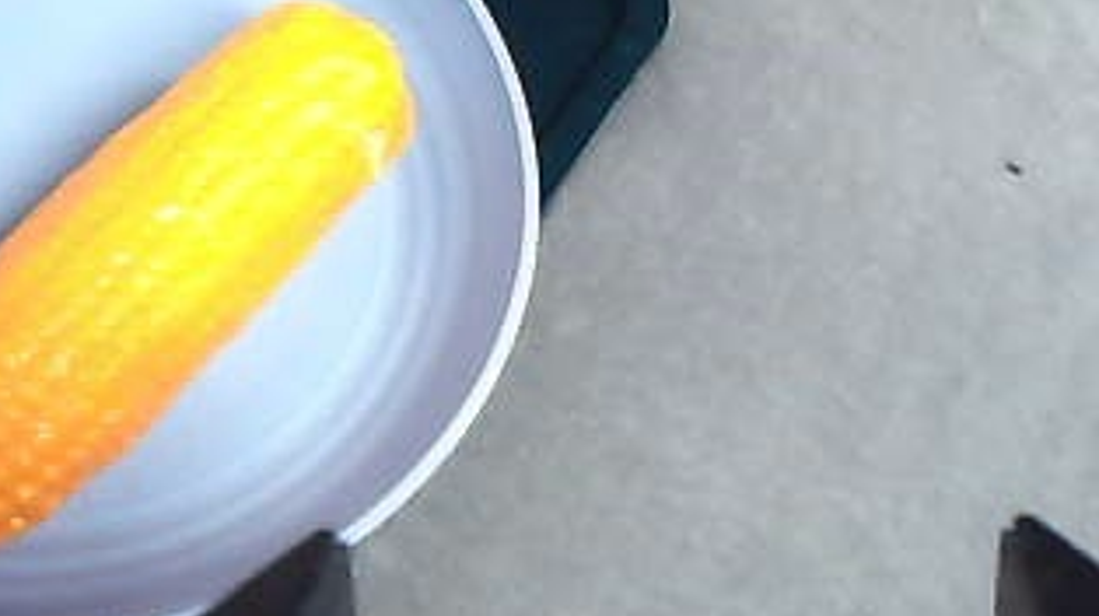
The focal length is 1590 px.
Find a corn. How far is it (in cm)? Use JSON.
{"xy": [176, 229], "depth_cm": 31.8}
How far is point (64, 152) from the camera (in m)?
0.355
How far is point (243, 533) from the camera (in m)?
0.325
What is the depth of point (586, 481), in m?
0.366
